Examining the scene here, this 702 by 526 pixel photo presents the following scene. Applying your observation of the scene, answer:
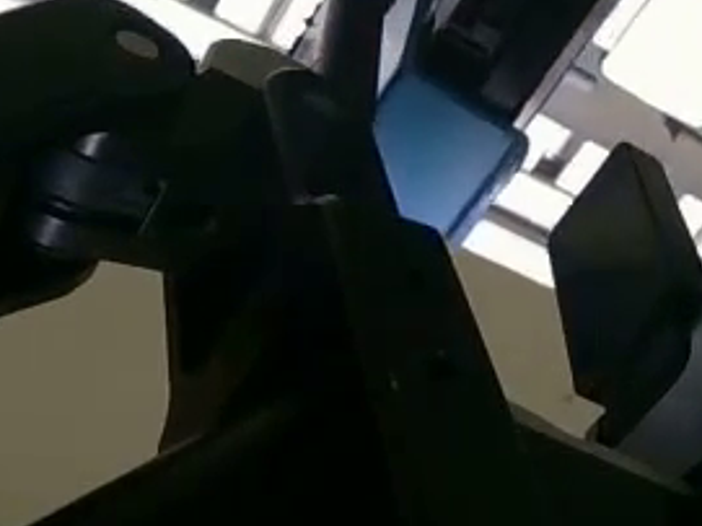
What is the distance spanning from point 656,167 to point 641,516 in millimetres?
70

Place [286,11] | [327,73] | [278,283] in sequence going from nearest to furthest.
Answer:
[278,283] → [327,73] → [286,11]

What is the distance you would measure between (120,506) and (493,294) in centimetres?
30.0

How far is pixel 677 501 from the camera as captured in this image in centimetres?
9.0

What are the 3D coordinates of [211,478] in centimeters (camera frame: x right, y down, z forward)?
(-1.0, 1.5, 7.6)

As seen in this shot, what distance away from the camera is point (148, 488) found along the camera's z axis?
2.91 inches

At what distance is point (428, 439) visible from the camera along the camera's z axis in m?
0.076

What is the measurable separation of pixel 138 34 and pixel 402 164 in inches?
1.79

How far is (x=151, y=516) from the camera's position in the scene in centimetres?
7.2

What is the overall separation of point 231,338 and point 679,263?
0.059 meters

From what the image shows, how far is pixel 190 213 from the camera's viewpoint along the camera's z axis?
0.108m

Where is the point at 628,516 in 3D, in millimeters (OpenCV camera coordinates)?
(23, 21, 87)

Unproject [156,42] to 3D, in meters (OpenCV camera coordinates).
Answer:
(-0.021, -0.024, 0.110)

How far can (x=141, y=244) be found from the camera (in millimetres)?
108

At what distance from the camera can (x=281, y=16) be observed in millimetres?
308

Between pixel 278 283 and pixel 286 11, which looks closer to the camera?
pixel 278 283

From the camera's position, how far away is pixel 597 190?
0.148m

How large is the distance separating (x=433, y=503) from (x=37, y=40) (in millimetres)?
60

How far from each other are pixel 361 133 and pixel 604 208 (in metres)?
0.045

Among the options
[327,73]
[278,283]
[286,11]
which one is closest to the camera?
[278,283]

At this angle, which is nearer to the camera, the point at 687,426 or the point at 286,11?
the point at 687,426

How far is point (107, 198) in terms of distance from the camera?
10.4 cm
